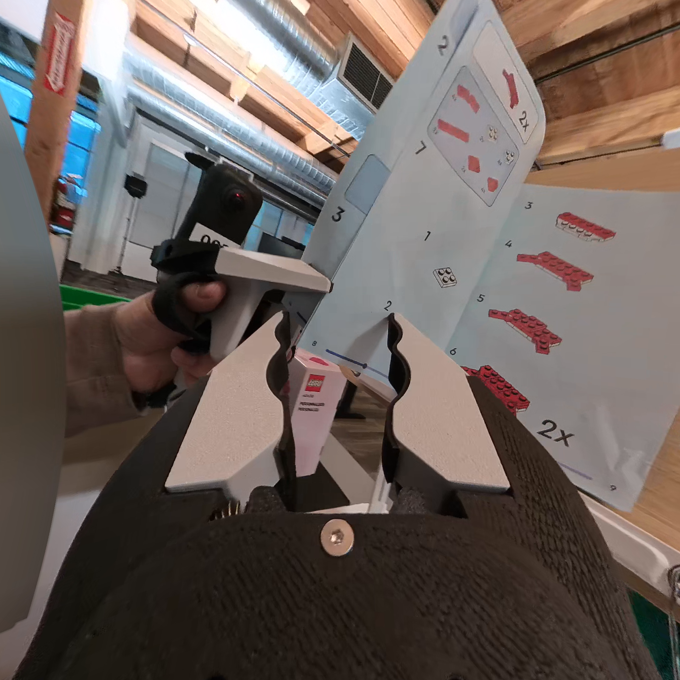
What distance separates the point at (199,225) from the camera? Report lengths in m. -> About 0.22 metres.
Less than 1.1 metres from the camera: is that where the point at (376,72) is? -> No.
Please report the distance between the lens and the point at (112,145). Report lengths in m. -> About 4.97 metres.
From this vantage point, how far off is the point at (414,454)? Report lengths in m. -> About 0.07 metres.
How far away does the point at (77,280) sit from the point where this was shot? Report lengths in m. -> About 4.38 metres.
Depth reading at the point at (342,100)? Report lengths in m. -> About 2.35 metres.
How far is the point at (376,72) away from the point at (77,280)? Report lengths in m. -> About 4.95 metres.
